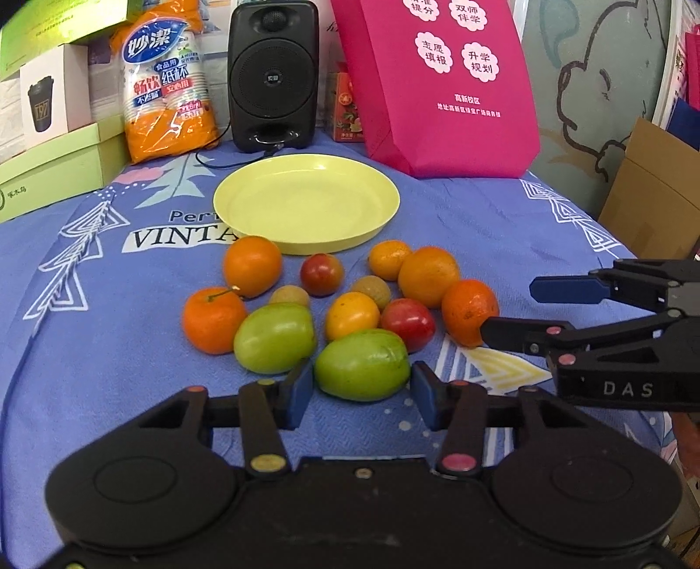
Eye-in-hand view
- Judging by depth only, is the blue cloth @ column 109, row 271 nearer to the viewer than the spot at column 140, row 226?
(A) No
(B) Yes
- (B)
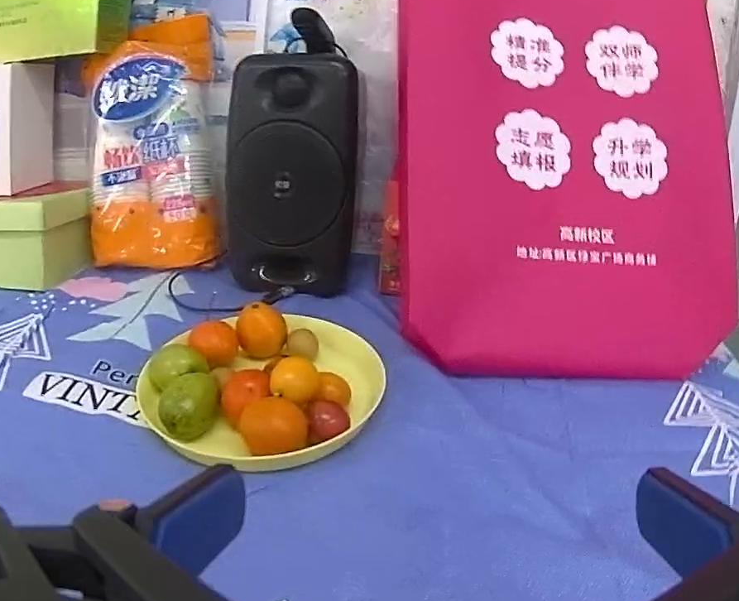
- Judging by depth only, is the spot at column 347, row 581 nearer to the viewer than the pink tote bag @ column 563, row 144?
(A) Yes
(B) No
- (A)
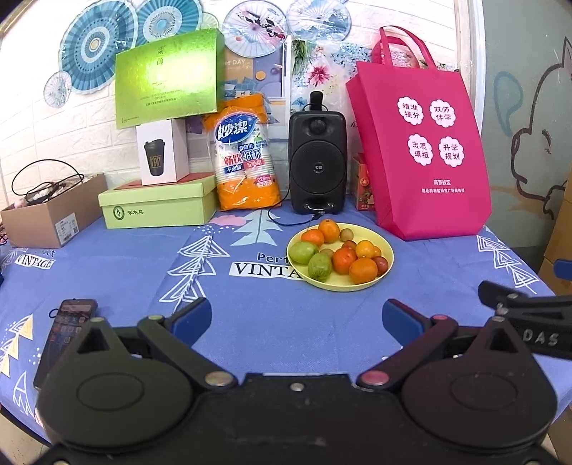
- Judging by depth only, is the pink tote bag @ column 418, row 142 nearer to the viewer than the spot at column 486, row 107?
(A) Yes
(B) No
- (A)
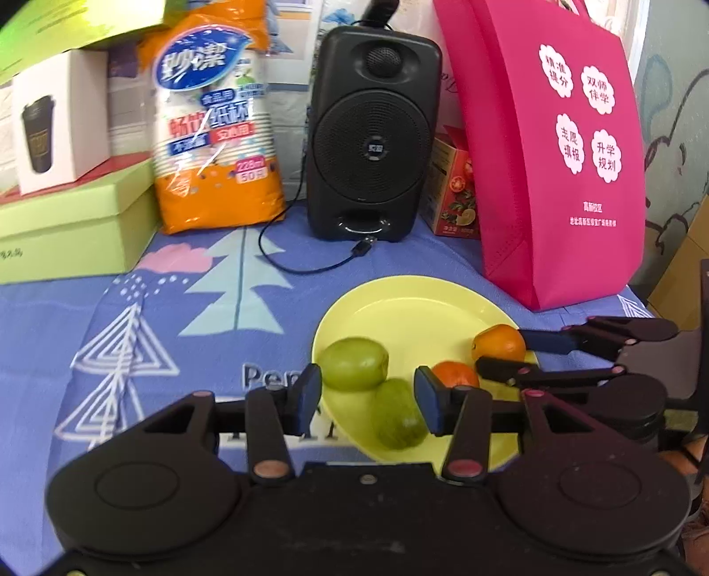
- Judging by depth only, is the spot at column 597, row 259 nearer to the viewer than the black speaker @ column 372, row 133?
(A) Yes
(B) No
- (B)
